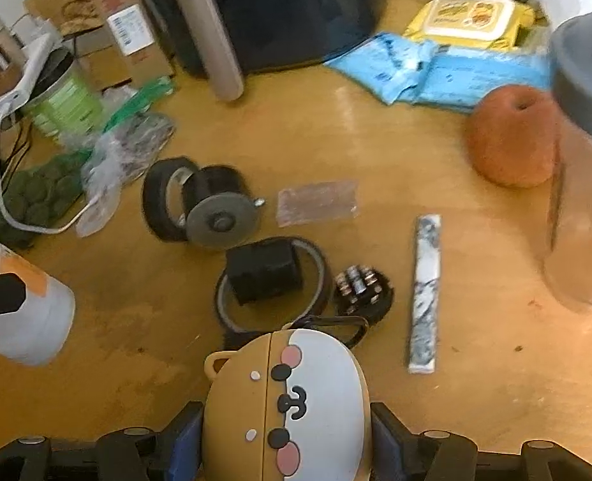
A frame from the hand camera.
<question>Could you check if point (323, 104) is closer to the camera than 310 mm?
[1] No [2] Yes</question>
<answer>[1]</answer>
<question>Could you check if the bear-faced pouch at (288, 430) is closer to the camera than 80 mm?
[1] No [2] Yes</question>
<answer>[1]</answer>
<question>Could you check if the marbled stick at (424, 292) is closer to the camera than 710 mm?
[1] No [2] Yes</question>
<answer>[2]</answer>
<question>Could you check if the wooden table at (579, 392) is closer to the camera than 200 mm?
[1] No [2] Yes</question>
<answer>[1]</answer>
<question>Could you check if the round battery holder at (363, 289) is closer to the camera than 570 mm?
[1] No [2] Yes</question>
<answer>[2]</answer>
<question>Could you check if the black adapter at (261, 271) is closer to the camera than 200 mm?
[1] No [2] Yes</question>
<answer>[1]</answer>
